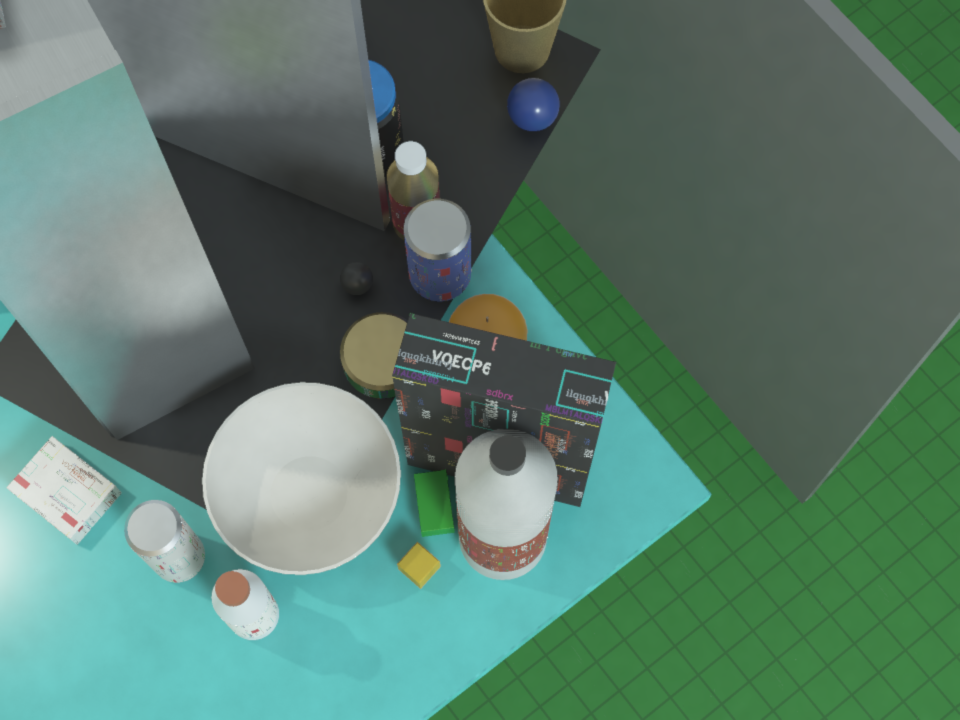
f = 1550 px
Measured from the camera, the bottle at column 245, row 604 is 4.6 feet away.
The camera's distance to the block at column 418, row 565 comes out to 5.0 feet.
Point column 66, row 521 appears at a camera distance of 5.0 feet.
